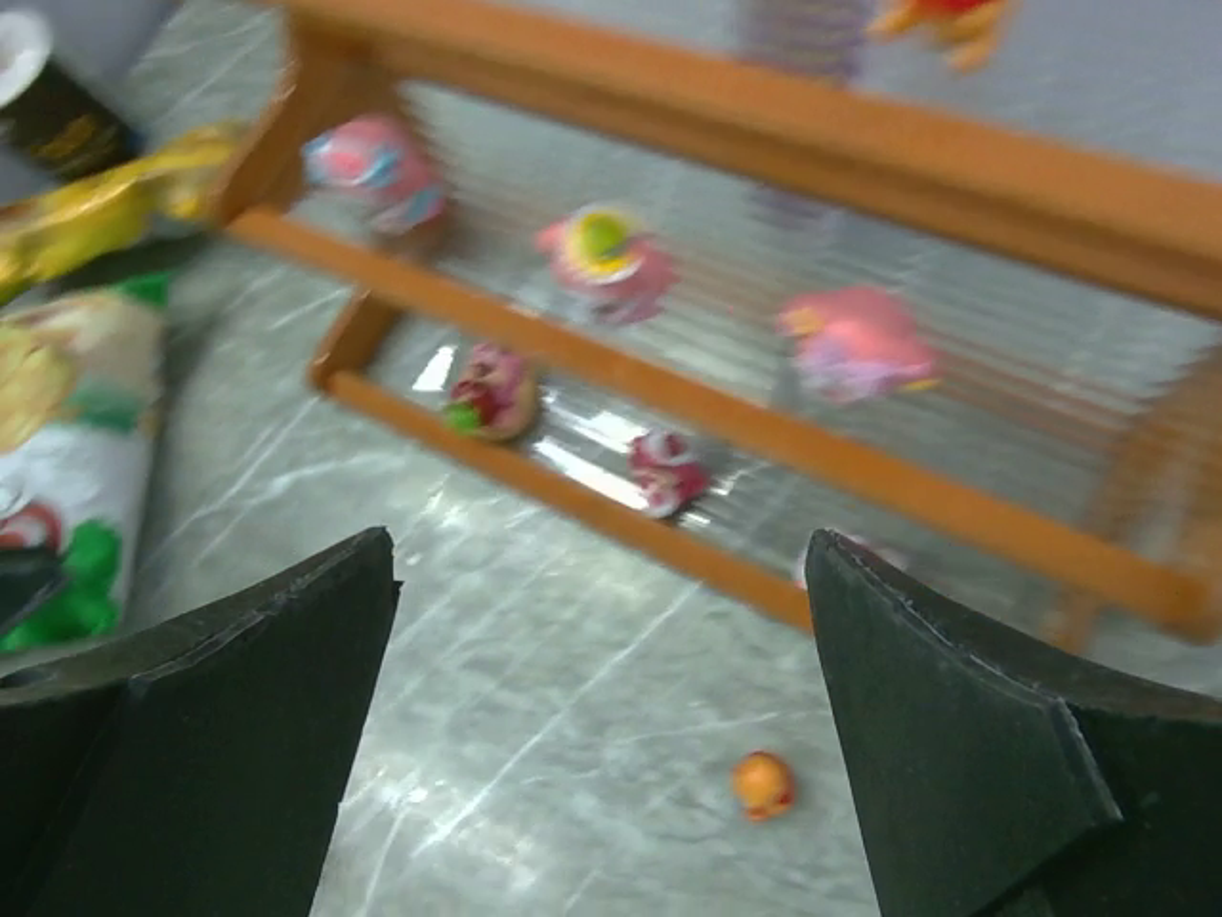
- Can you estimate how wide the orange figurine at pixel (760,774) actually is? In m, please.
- 0.029 metres
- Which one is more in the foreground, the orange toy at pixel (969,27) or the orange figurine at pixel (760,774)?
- the orange toy
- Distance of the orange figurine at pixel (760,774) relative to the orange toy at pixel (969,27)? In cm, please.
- 32.3 centimetres
